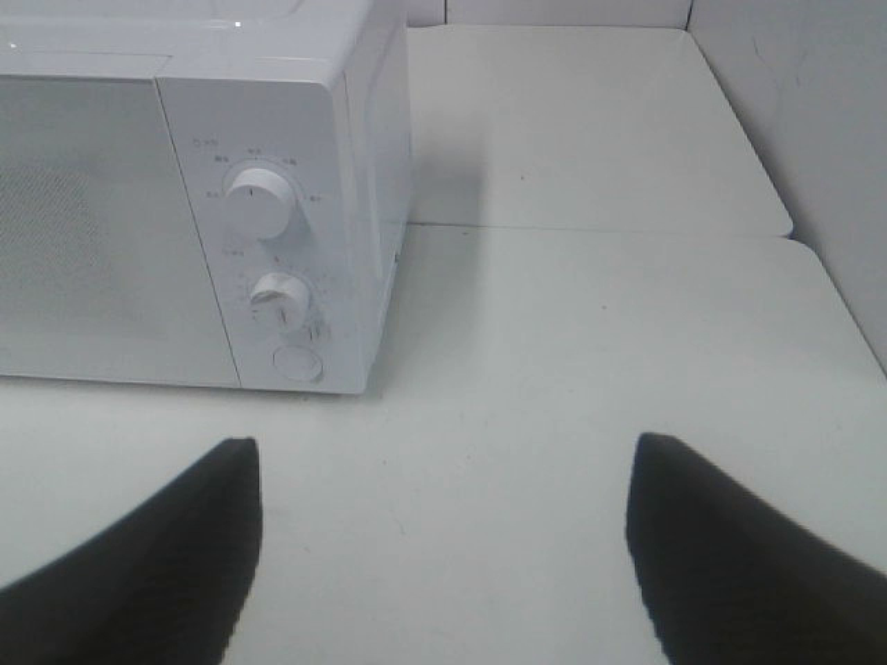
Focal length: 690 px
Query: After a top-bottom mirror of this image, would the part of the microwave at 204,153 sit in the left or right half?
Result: Left.
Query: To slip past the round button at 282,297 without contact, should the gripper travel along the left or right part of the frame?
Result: Right.
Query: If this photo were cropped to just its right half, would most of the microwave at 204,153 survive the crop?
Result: No.
